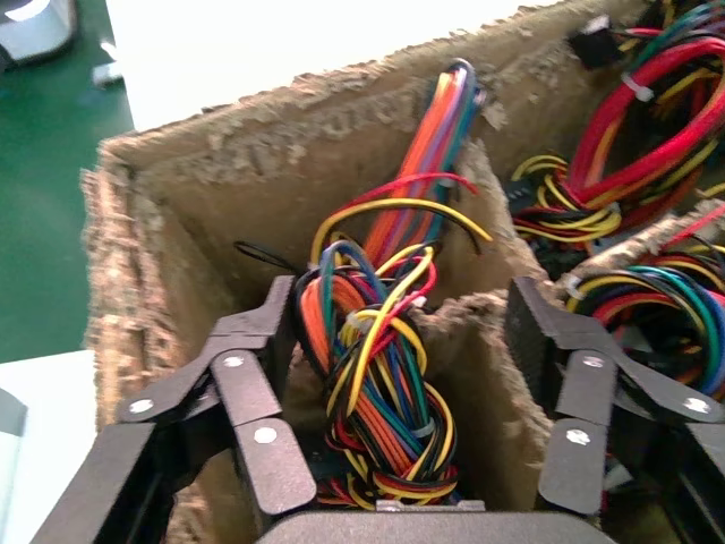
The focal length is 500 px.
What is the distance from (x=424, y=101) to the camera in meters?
0.21

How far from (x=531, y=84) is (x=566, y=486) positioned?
197 millimetres

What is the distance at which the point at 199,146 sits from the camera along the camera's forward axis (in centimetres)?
19.1

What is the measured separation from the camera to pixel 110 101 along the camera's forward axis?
1.39 metres

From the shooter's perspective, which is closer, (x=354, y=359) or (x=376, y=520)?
(x=376, y=520)

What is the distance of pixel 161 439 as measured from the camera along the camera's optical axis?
0.09m

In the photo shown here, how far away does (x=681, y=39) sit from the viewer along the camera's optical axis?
19.7 centimetres

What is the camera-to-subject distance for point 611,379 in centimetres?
9.9

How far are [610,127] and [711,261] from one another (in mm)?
80

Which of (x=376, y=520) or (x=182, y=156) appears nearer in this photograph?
(x=376, y=520)

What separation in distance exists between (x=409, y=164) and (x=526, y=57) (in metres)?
0.07

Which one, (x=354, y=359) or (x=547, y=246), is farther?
(x=547, y=246)

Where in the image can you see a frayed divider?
(476, 362)

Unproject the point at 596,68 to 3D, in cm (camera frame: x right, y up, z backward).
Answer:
(10.6, 9.2, -22.2)

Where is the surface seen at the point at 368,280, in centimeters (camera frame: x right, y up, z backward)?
(0.2, -0.3, -17.4)

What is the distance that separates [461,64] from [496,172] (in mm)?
70

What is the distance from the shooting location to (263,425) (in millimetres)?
89

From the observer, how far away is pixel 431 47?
0.666ft
